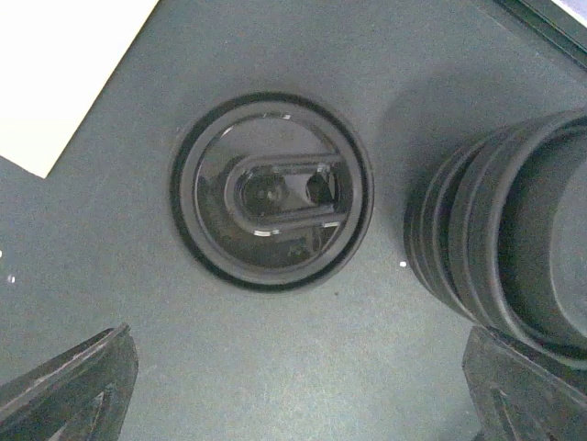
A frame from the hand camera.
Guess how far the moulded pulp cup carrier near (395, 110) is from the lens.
I don't see the moulded pulp cup carrier anywhere in the frame.
Where in the image can you see the single black lid?
(271, 191)
What's the camera's distance to the spot at (494, 25)?
The camera is 16.2 centimetres from the spot at (494, 25).
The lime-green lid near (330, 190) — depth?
I can't tell, because I don't see any lime-green lid.
